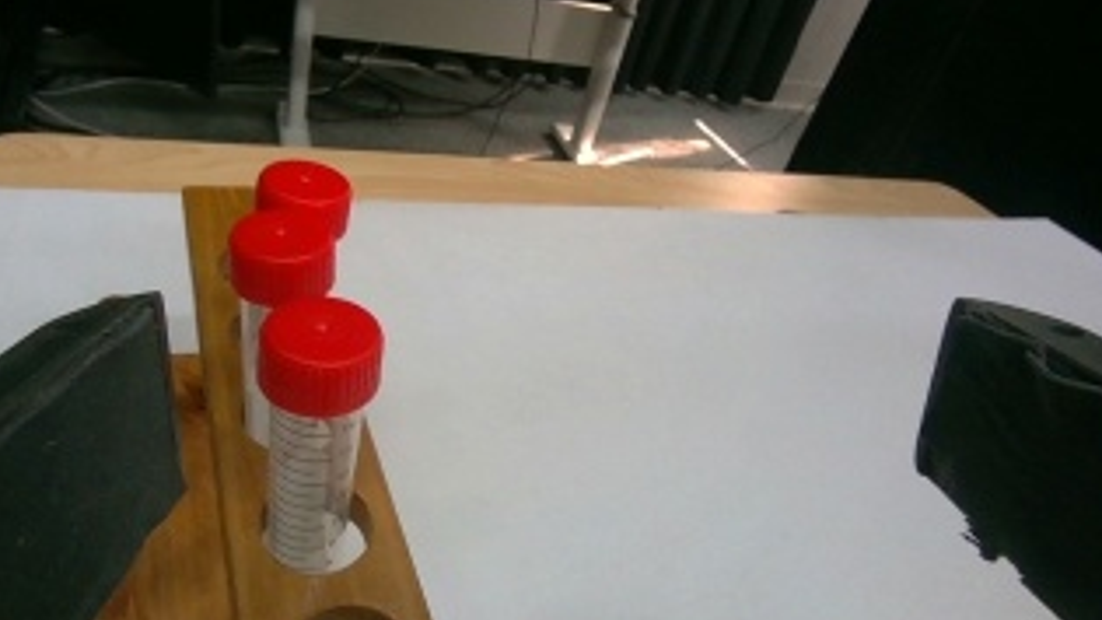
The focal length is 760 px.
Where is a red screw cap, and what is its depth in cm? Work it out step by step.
Pixel: (281, 250)
Edge pixels: (229, 259), (334, 259)
Size in the image = 334 - 229 = 105 px
Actual size: about 2.0 cm
Depth = focal length * actual size / size in the image = 760 * 2.0 / 105 = 14.5 cm
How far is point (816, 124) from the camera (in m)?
1.602
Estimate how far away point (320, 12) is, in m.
1.657
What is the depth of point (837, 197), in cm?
63.3
